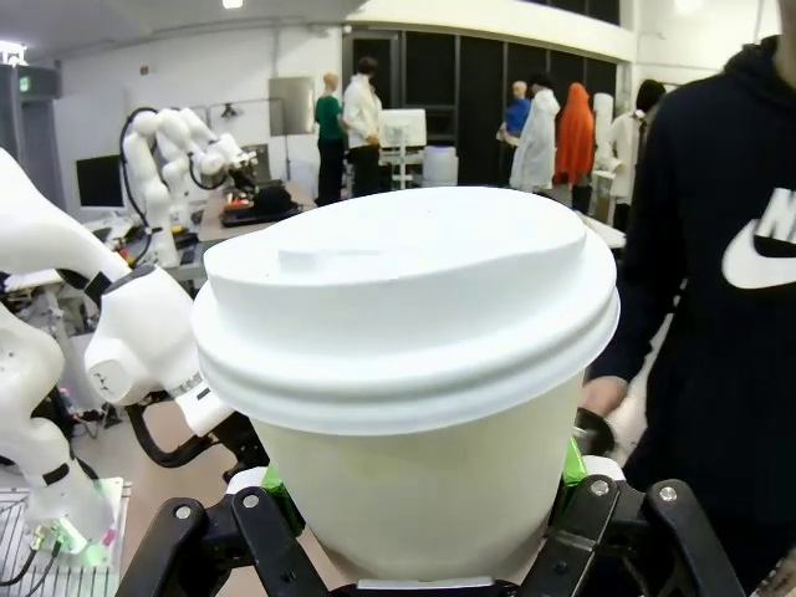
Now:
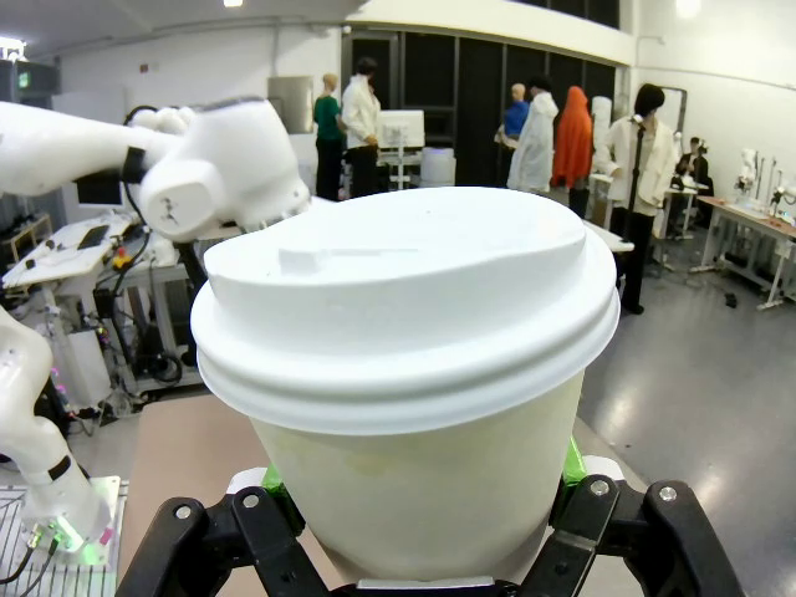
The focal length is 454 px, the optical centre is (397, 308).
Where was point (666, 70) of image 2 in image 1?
[666, 66]
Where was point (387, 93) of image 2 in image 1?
[388, 93]
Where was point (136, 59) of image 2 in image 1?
[136, 61]
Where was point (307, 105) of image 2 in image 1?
[309, 105]
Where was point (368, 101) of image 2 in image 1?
[369, 100]
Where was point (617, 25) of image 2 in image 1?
[618, 22]
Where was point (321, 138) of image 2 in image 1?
[323, 138]
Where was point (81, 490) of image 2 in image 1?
[83, 492]
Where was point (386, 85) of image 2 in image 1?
[387, 84]
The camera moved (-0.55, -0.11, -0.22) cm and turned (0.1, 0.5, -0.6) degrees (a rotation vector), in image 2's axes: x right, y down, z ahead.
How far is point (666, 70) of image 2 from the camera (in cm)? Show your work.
In image 1: (666, 66)
Lens distortion: too large to triangulate
Depth by eye ≈ 590.9 cm
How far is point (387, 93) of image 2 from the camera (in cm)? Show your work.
In image 1: (388, 93)
Lens distortion: too large to triangulate
Depth by eye ≈ 600.8 cm
